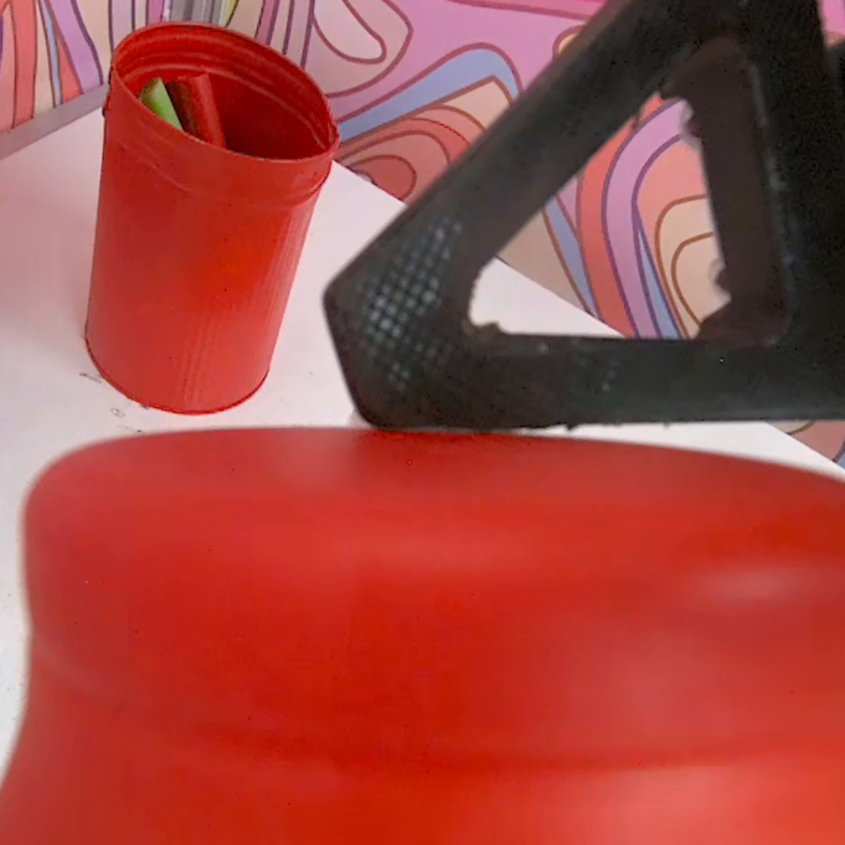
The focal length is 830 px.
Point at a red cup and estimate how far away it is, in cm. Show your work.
Location: (202, 211)
Edge pixels: (98, 210), (306, 229)
Size in the image = √((306 − 98)² + (229 − 210)²) = 209 px
Real size ≈ 9.7 cm
Depth = focal length × real size ÷ size in the image = 830 × 9.7 ÷ 209 = 38.5 cm
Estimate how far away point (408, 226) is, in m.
0.09
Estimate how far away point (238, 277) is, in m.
0.40
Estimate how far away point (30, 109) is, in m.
0.60
